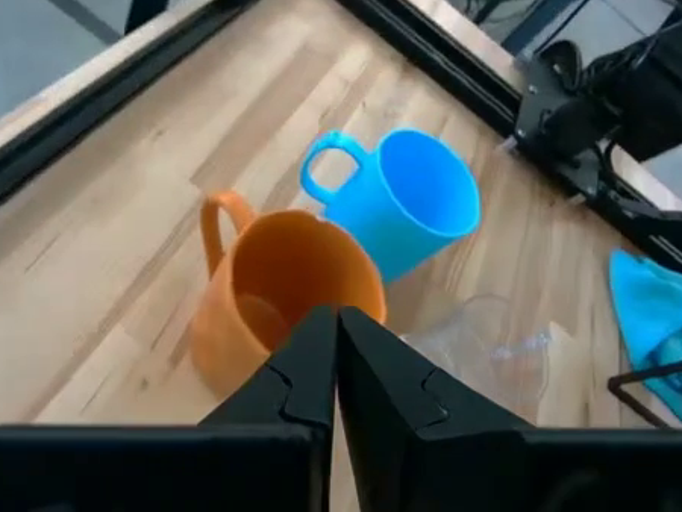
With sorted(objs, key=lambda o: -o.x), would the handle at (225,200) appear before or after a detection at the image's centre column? after
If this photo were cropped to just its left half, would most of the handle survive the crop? yes
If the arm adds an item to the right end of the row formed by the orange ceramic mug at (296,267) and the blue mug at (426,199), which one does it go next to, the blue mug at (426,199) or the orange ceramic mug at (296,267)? the blue mug
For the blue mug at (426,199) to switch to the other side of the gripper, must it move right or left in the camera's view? left
